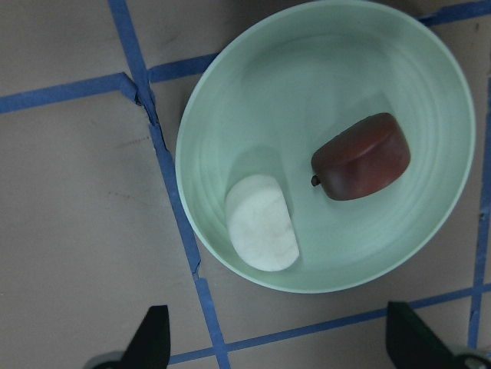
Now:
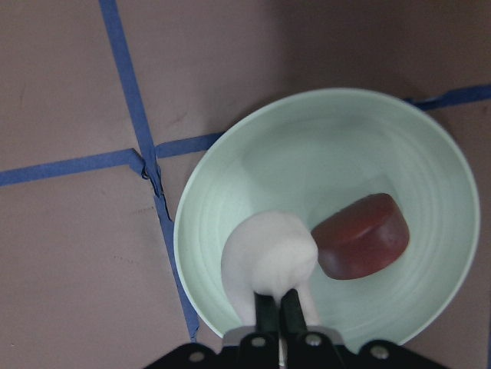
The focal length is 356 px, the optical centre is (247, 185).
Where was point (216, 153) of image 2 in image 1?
[217, 70]
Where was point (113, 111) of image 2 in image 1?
[100, 30]
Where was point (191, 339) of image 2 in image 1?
[193, 274]
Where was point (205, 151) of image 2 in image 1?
[201, 74]
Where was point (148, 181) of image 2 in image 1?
[142, 108]
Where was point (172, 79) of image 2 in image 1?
out of view
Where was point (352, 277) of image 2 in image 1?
[356, 194]
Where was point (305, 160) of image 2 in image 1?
[305, 81]
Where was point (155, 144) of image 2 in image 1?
[147, 68]
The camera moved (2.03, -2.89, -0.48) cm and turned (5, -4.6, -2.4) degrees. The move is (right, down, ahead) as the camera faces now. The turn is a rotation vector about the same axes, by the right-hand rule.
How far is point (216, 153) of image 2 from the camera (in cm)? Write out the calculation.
Match in image 1: (217, 70)
Lens distortion: small
Corrected for the turn = (217, 70) rotated by (-5, 4.6, 2.4) degrees = (250, 103)
Shift in y = 103 - 153 = -50 px
Pixels from centre = 103 - 185 = -82 px
Depth = (focal length · move down - pixels from centre · move ahead) / shift = (356 · (-2.89) - (-82) · (-0.48)) / (-50) = (-1028.84 - 39.36) / (-50) = -1068.2 / (-50) = 21.4 cm
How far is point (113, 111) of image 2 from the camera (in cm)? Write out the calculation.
Match in image 1: (100, 30)
Lens distortion: small
Corrected for the turn = (100, 30) rotated by (-5, 4.6, 2.4) degrees = (142, 64)
Shift in y = 64 - 111 = -47 px
Pixels from centre = 64 - 185 = -121 px
Depth = (focal length · move down - pixels from centre · move ahead) / shift = (356 · (-2.89) - (-121) · (-0.48)) / (-47) = (-1028.84 - 58.08) / (-47) = -1086.92 / (-47) = 23.1 cm
